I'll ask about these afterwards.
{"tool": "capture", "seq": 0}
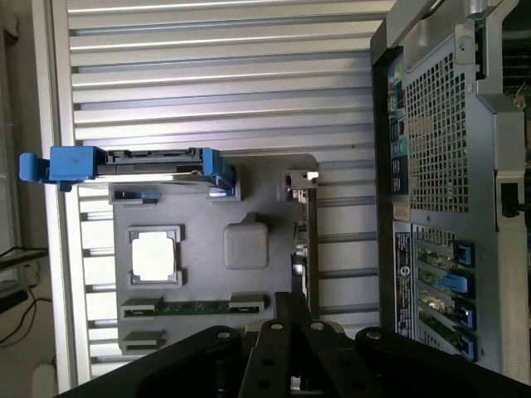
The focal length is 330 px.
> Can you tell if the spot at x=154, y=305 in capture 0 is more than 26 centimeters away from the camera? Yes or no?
Yes.
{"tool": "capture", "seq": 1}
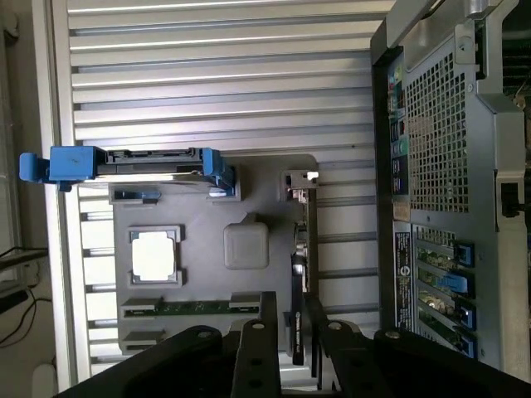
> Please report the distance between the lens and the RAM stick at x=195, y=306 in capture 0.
Maybe 33.9 centimeters.
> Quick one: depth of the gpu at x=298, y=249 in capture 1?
The camera is 28.1 centimeters from the gpu at x=298, y=249 in capture 1.
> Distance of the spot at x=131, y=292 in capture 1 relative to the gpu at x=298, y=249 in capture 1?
About 19.2 centimeters.
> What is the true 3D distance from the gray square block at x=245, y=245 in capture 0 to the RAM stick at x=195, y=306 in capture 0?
The distance is about 16.4 centimeters.
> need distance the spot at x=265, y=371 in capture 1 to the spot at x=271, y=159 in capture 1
That's roughly 28.5 centimeters.
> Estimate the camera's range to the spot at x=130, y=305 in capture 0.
32.6 centimeters from the camera.
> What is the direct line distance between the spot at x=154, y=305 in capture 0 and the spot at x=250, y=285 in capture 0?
Around 9.9 centimeters, point to point.
